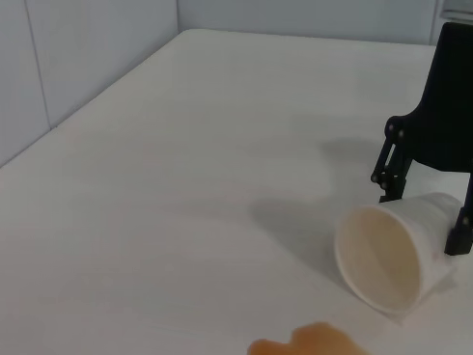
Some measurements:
1. Before I pick it up, is the cup wider than 60 mm? Yes or no?
Yes.
